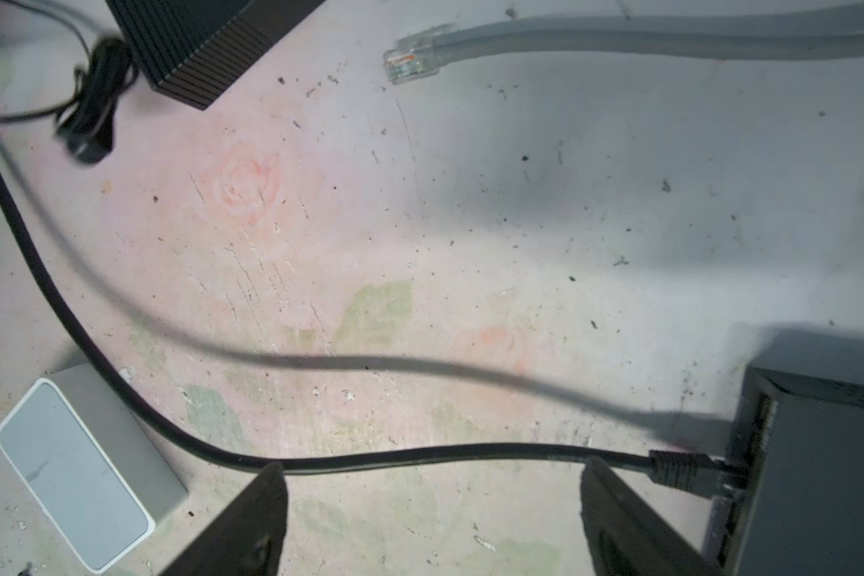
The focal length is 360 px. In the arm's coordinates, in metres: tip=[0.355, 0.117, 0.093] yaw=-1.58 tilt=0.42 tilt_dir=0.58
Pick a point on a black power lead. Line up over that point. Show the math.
Black power lead: at (81, 115)
Spot straight below the gripper: (464, 367)
Offset right in the picture ≈ -0.193 m
Offset up in the picture ≈ 0.116 m
Picture right, in the arm's axes = (cos(yaw), sin(yaw)) = (cos(-1.58), sin(-1.58)) = (-0.009, -1.000)
Picture up, in the arm's axes = (-sin(yaw), cos(yaw)) = (1.000, -0.009)
Move = offset right · picture right + offset up · picture up = -0.193 · (-0.009, -1.000) + 0.116 · (1.000, -0.009) = (0.118, 0.192) m
Target = tip + move = (0.355, 0.117) + (0.118, 0.192) = (0.473, 0.309) m
Length of the move = √(0.118² + 0.192²) = 0.225 m
Lined up already (within 0.02 m)? 0.225 ≥ 0.02, so no
